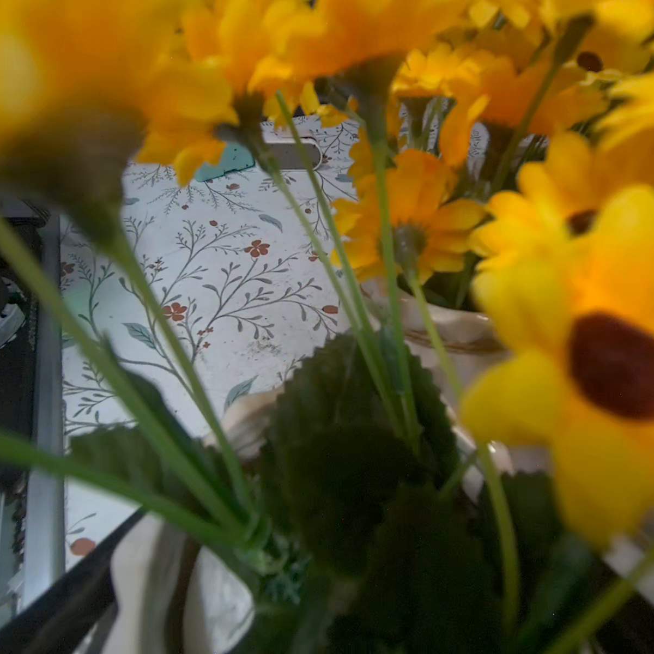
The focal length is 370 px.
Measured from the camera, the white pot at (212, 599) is 2.8 inches away.
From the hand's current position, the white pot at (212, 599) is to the left.
